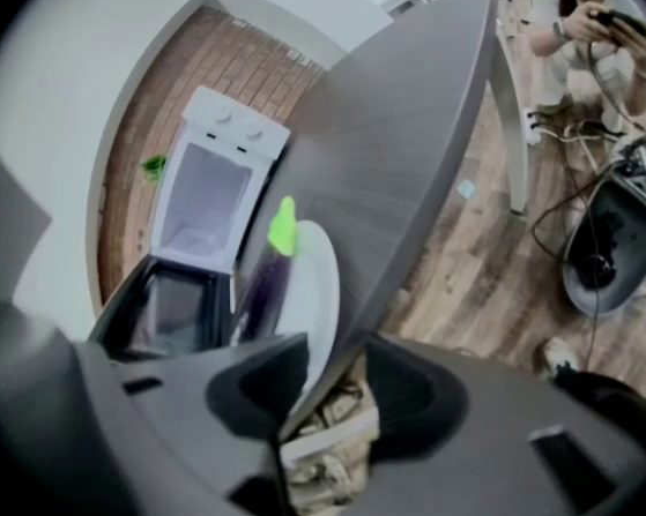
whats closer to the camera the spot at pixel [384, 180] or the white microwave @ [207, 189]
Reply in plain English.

The nearer one is the spot at pixel [384, 180].

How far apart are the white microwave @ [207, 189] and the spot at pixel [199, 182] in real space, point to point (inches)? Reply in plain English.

1.5 inches or so.

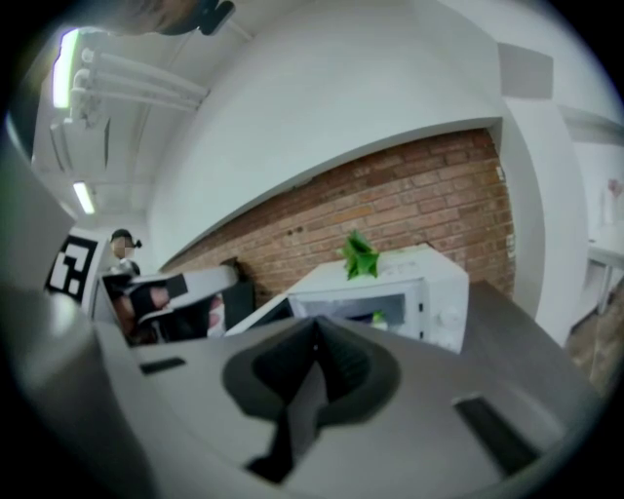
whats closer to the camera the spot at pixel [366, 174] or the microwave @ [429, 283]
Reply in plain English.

The nearer one is the microwave @ [429, 283].

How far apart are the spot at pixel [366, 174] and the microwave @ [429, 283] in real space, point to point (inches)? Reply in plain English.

21.4 inches or so.

